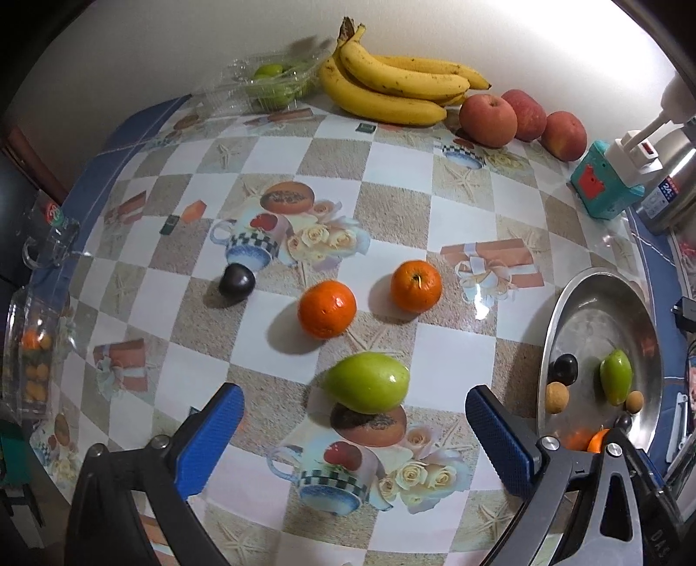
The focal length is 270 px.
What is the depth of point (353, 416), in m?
0.18
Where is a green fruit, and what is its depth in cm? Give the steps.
Pixel: (368, 382)
Opposite edges: (332, 368), (405, 397)
Size in pixels = √((405 - 332)² + (397 - 368)²) = 79 px
Real size ≈ 4.8 cm
Depth = focal length · real size / size in pixels = 270 · 4.8 / 79 = 16.4 cm
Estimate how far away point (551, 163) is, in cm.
25.7
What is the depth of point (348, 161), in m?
0.24
